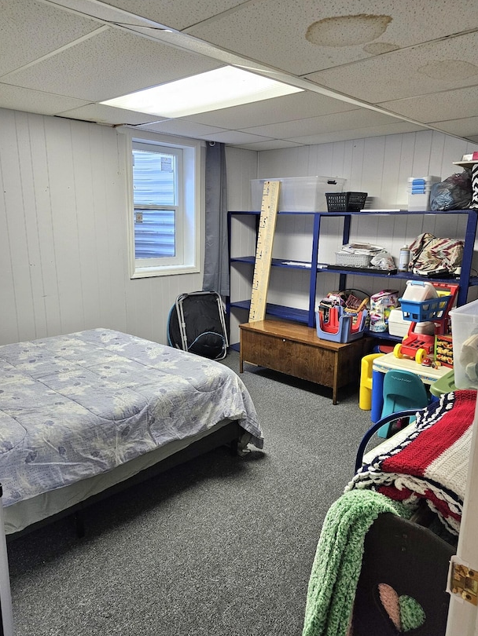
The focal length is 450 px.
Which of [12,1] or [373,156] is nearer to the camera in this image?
[12,1]

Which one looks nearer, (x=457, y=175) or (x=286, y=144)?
(x=457, y=175)

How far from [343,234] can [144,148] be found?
2022 mm

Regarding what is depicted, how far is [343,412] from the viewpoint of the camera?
3.57 meters

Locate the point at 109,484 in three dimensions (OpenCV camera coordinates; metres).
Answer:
(-0.64, 0.82, 2.21)

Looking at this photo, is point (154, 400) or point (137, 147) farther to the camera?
point (137, 147)

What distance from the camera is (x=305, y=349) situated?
12.6 ft

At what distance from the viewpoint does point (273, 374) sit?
437 centimetres

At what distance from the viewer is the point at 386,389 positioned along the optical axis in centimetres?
309

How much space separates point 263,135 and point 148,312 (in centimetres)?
193

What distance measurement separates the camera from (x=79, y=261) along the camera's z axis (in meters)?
3.73

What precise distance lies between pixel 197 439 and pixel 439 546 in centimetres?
182

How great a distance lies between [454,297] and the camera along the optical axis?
3256mm

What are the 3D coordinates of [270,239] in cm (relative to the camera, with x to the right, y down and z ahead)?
(31, -77, 444)

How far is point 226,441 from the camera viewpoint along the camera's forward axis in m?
2.79

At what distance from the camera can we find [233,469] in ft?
9.10

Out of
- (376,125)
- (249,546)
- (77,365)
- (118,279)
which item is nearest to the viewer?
(249,546)

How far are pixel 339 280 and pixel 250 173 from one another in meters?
1.60

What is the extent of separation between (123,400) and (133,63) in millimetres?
1629

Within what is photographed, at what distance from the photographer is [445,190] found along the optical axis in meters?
3.27

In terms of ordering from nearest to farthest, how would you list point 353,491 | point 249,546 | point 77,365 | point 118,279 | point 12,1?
point 353,491
point 12,1
point 249,546
point 77,365
point 118,279

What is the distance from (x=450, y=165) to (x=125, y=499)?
3.39 metres

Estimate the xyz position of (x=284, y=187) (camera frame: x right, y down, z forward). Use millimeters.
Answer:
(442, -1258, 4337)
